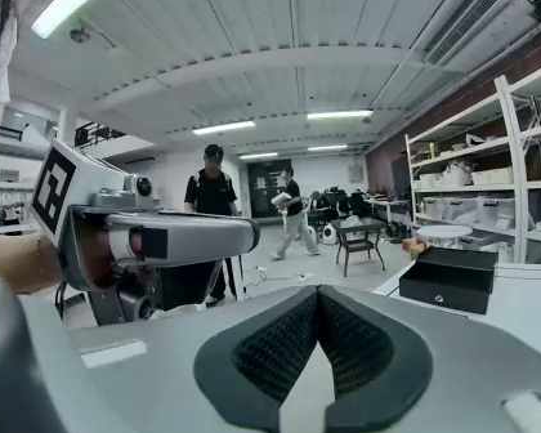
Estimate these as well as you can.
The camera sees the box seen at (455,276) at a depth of 405 millimetres.
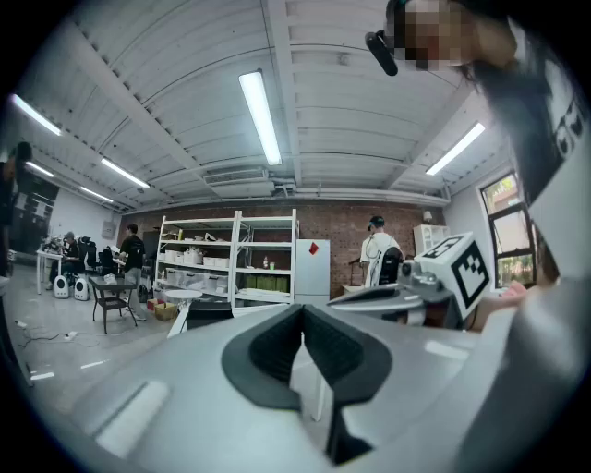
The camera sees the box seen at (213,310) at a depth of 667 millimetres.
